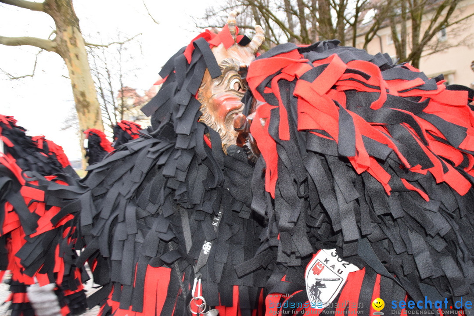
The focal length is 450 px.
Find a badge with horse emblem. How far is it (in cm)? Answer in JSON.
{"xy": [326, 277], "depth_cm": 87.7}
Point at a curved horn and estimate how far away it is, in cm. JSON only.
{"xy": [232, 24], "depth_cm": 113.0}
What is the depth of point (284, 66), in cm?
83.0
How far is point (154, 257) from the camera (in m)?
1.063
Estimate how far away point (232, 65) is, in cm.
108.3
